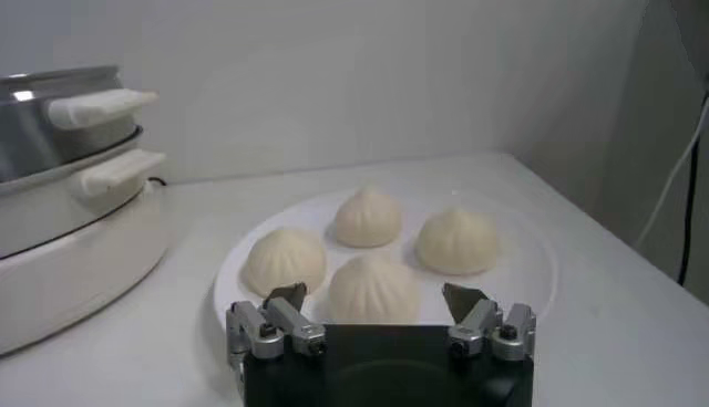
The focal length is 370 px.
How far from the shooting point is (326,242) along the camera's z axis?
0.428 metres

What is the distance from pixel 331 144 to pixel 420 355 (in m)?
0.563

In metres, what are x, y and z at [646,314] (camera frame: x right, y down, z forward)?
(0.229, 0.085, 0.290)

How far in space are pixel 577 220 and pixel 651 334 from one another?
19.0cm

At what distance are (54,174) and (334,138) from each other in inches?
17.19

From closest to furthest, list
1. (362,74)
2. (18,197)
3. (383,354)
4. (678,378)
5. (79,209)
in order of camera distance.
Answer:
(383,354)
(678,378)
(18,197)
(79,209)
(362,74)

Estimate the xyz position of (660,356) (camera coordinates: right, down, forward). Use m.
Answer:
(0.210, 0.104, 0.254)

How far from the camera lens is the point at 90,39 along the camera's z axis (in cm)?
60.0

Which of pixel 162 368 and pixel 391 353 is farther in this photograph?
pixel 162 368

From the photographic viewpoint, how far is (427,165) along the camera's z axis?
649mm

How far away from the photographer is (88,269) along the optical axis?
0.335 metres

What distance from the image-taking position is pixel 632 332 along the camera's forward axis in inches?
10.83

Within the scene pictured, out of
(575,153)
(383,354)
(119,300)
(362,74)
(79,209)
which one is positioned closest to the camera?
(383,354)

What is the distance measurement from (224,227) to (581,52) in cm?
63.8

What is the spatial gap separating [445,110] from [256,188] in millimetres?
358

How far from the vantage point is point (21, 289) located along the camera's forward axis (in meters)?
0.302

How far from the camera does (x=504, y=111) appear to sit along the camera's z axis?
2.148 ft

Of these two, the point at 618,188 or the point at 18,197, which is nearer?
the point at 18,197

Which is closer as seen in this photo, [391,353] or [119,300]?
[391,353]

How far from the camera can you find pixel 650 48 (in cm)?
61.2

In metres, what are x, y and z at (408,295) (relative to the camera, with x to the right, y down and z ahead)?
(0.037, 0.067, 0.278)

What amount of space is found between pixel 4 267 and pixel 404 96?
55.8 cm

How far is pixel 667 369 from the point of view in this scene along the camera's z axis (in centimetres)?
24.4
